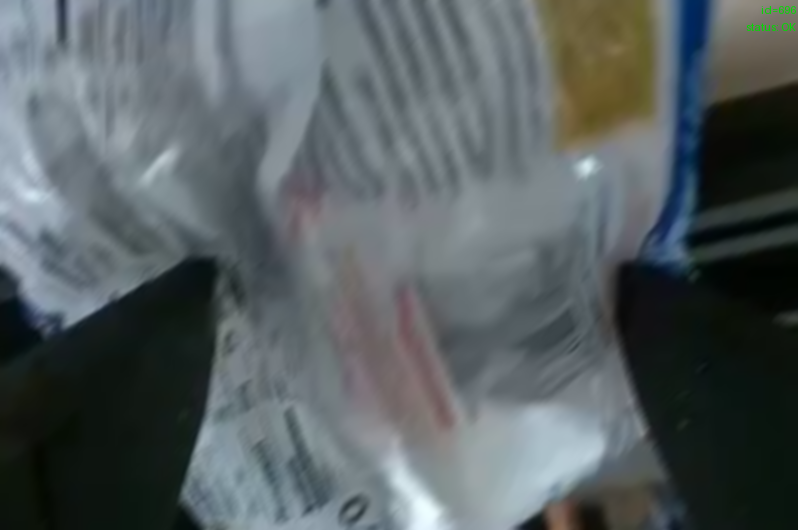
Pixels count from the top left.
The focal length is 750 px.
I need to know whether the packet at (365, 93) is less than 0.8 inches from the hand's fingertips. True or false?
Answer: False
